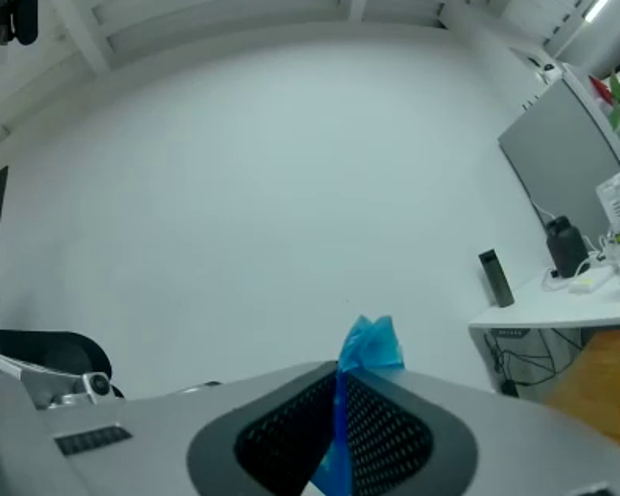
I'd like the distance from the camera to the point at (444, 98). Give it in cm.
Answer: Approximately 104.4 cm.
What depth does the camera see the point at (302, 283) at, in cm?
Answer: Approximately 78.9 cm.
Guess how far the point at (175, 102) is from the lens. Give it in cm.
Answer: Approximately 98.8 cm.
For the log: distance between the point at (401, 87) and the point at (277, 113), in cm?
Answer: Approximately 68.6 cm.
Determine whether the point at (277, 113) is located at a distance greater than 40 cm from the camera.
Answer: Yes.
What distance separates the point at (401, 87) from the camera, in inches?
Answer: Approximately 41.1 in.
